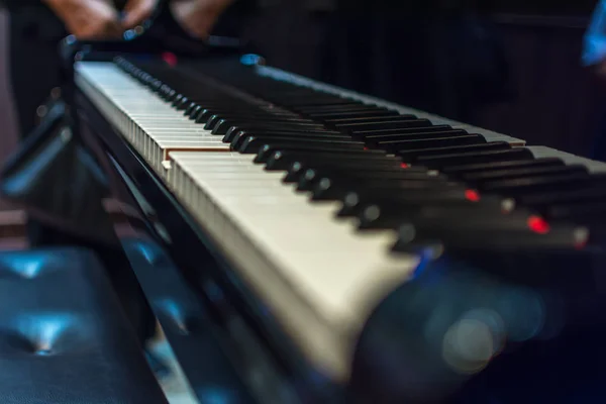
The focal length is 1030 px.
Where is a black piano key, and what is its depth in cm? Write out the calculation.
Location: (497, 237)
Opposite edges: (396, 241), (588, 237)
Apparent span = √((588 − 396)² + (241 − 237)²) = 192 px
True span ≈ 9.2 cm
Depth = focal length × true span ÷ apparent span = 1030 × 9.2 ÷ 192 = 49.4 cm
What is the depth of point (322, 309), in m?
0.43
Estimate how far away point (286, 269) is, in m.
0.48
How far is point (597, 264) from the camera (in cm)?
46.8
